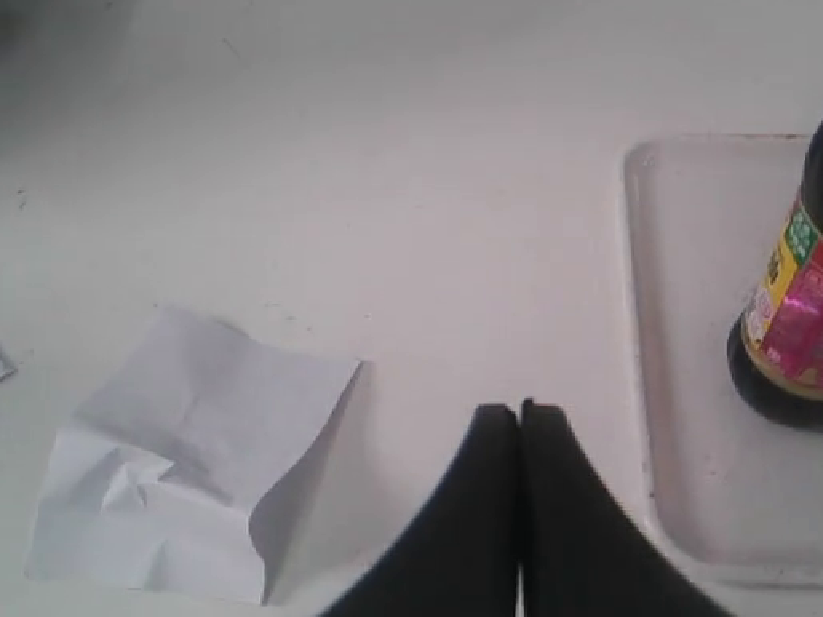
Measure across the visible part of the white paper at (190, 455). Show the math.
Actual span ≈ 12.5 cm
Edge pixels: (151, 589), (228, 328)
Span in the image = √((228 - 151)² + (589 - 328)²) = 272 px
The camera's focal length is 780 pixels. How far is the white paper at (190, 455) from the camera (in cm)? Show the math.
Distance = focal length × actual span / span in the image = 780 × 12.5 / 272 = 35.8 cm
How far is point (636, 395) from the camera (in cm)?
38.2
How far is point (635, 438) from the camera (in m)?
0.37
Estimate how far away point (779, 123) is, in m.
0.51
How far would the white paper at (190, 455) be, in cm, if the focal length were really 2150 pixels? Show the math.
Distance = focal length × actual span / span in the image = 2150 × 12.5 / 272 = 98.8 cm
